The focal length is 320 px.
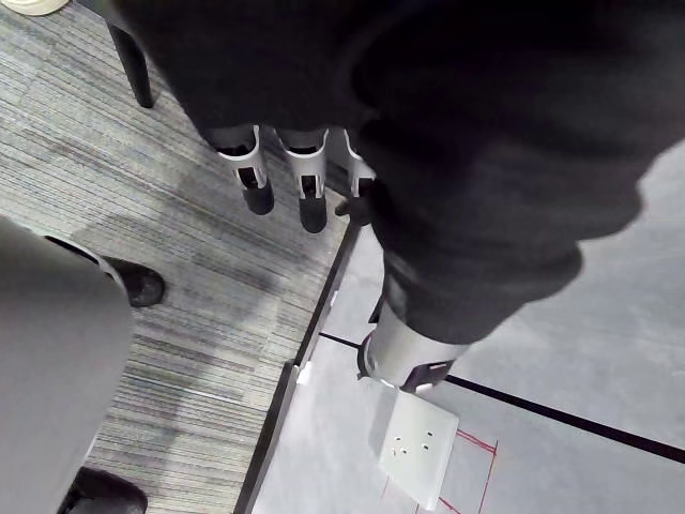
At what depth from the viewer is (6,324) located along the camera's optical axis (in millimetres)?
112

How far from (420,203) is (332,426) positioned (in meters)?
0.491

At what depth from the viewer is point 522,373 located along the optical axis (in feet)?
0.883

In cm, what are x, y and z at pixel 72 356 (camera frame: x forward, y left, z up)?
(13.7, 11.9, -3.8)

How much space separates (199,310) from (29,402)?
49.9 cm

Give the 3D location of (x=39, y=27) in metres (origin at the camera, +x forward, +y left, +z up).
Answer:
(0.479, 0.477, 0.366)

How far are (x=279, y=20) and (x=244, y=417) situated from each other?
2.293 ft

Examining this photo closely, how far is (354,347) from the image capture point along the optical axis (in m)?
0.524

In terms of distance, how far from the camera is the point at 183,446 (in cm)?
58.9

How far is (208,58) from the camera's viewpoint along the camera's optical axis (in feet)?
0.211

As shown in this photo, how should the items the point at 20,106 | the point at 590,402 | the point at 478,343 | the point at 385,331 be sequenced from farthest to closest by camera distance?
the point at 20,106
the point at 478,343
the point at 590,402
the point at 385,331

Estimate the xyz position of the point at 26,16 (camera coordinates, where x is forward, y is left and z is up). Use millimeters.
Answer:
(472, 494, 380)

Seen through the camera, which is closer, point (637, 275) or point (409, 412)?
point (637, 275)

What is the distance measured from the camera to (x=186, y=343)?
1.921 ft

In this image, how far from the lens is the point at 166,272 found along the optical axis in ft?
1.857

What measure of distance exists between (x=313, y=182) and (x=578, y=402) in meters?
0.236

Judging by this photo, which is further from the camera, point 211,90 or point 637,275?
point 637,275

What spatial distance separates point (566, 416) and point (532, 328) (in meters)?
0.070

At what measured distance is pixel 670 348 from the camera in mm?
196

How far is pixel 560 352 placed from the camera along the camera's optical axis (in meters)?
0.250

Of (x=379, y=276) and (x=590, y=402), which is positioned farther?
(x=379, y=276)

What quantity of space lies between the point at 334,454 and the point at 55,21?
0.777m

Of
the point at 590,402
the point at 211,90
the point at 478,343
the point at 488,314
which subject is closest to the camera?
the point at 211,90
